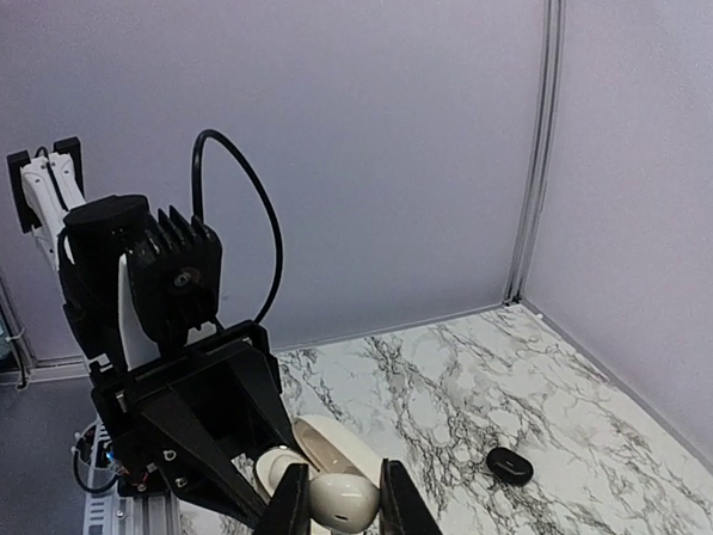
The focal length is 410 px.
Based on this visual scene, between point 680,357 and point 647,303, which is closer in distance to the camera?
point 680,357

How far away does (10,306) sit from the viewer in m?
0.522

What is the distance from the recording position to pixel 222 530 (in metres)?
0.380

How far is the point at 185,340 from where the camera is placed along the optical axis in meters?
0.190

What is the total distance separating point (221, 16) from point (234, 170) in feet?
0.767

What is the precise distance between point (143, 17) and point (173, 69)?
92mm

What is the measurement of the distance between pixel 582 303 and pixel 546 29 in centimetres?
55.3

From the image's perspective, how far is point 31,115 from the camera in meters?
0.434

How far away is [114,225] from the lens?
0.675ft

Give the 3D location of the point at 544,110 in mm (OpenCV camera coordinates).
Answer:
(383, -318, 738)

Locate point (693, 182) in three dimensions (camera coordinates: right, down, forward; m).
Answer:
(0.513, -0.130, 0.472)

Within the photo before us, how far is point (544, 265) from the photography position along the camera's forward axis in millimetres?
821

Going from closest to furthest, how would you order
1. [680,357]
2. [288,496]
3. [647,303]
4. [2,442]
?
[288,496]
[2,442]
[680,357]
[647,303]

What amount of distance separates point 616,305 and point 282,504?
75.0 cm

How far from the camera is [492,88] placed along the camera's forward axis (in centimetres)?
69.0

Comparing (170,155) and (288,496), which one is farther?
(170,155)

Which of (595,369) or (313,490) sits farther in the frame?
(595,369)

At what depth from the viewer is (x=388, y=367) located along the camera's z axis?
65.9cm

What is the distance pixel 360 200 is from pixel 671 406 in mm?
649

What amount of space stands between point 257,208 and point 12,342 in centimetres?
50.2

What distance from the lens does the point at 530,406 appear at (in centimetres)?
57.6

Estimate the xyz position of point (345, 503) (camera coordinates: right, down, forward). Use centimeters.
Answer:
(-0.2, 5.1, 7.9)

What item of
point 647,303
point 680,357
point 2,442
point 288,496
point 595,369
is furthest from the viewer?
point 595,369
